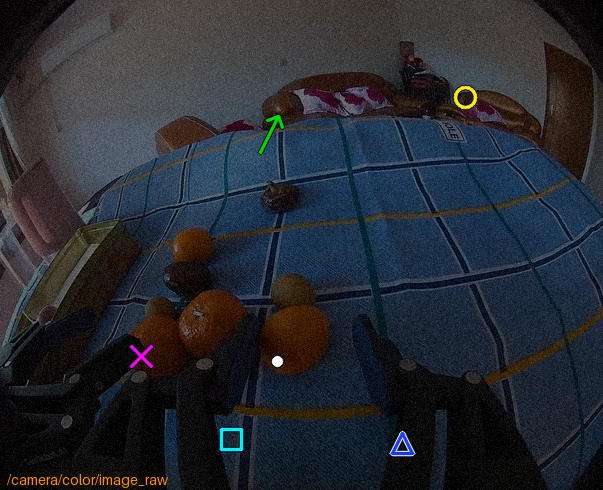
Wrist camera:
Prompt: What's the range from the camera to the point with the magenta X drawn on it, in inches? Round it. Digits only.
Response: 4

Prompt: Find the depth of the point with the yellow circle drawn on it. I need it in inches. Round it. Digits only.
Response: 83

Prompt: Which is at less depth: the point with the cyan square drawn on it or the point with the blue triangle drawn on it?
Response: point with the blue triangle drawn on it

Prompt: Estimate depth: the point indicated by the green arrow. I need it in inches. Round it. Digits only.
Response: 81

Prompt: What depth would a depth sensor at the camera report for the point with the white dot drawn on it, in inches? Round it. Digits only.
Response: 4

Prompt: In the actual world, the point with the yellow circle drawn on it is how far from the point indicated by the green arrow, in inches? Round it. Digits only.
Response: 108

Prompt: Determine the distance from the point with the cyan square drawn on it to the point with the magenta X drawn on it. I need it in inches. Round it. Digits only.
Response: 3

